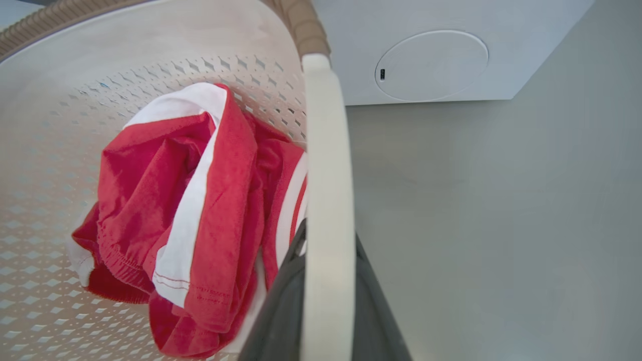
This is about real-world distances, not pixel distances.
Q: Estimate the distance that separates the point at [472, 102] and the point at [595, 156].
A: 0.112 m
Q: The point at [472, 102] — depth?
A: 0.230 m
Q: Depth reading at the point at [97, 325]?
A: 0.197 m
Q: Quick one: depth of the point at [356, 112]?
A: 0.260 m
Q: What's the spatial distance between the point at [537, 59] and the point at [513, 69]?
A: 0.027 m
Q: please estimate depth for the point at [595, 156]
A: 0.201 m
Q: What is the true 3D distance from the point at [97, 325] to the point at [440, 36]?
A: 0.386 m
